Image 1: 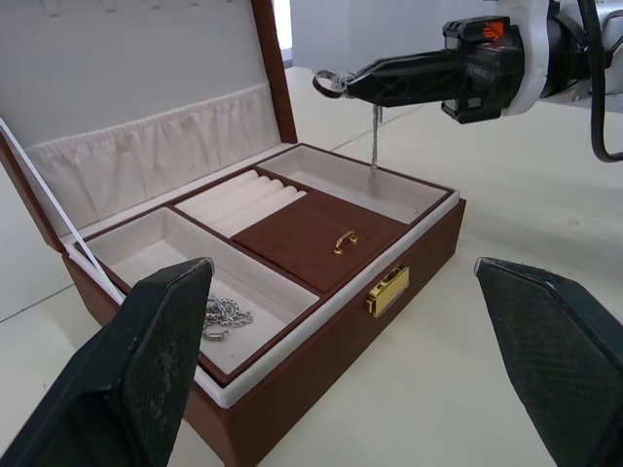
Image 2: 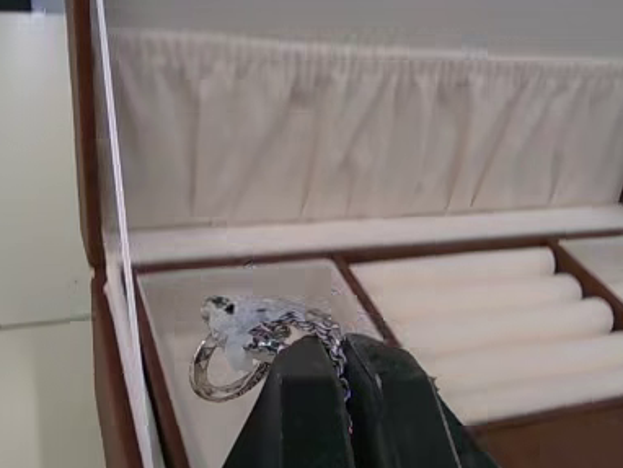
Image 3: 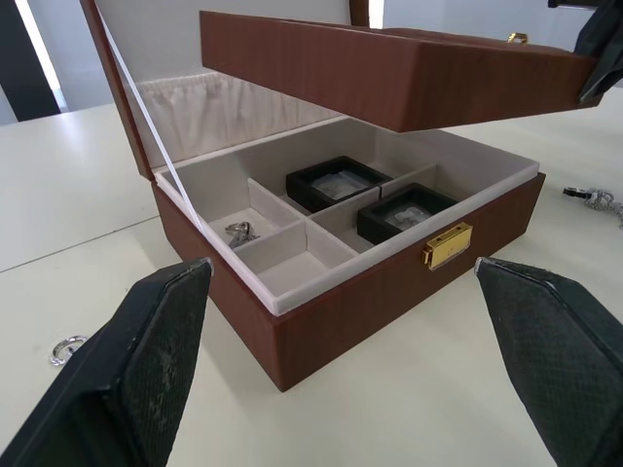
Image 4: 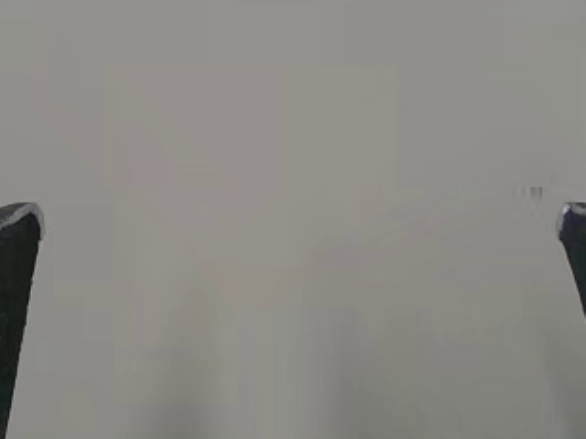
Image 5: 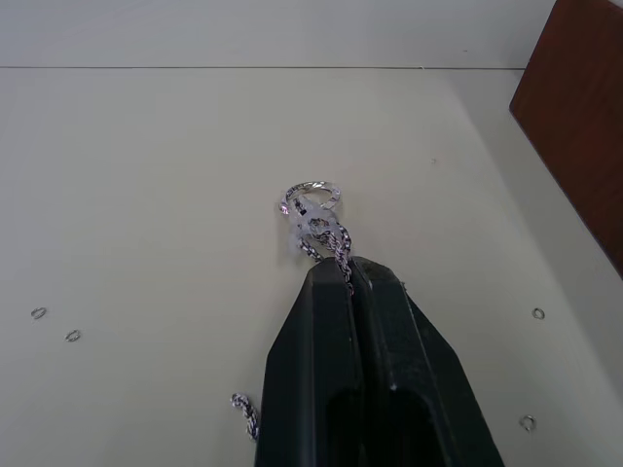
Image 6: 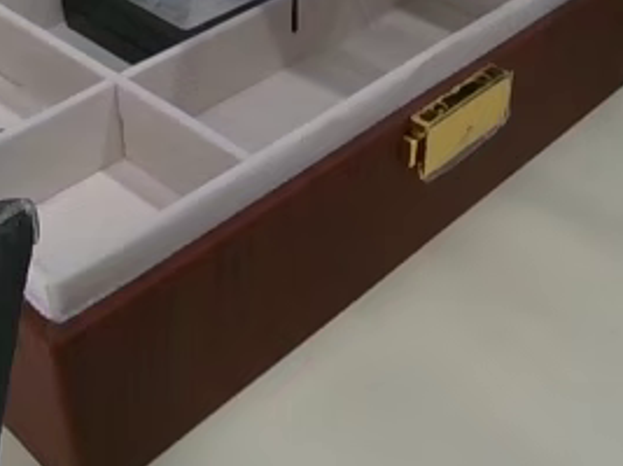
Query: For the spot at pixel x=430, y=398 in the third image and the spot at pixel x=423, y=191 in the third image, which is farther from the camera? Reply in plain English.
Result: The more distant is the spot at pixel x=423, y=191 in the third image.
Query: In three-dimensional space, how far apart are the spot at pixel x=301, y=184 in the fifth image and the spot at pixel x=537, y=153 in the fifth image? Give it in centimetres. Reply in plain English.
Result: Approximately 9.6 cm.
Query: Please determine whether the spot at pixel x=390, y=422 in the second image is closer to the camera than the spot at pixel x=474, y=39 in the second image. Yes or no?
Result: yes
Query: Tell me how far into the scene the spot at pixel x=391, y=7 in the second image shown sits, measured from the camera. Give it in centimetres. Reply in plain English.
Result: Maybe 20.9 cm.
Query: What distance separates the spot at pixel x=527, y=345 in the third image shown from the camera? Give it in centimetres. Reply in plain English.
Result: 7.7 cm, roughly.
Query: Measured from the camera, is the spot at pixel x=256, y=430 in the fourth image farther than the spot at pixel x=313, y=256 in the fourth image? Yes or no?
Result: no
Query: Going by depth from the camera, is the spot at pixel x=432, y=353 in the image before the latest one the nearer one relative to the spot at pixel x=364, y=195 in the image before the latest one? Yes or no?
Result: yes
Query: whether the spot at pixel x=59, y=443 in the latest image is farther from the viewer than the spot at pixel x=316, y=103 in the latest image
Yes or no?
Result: no
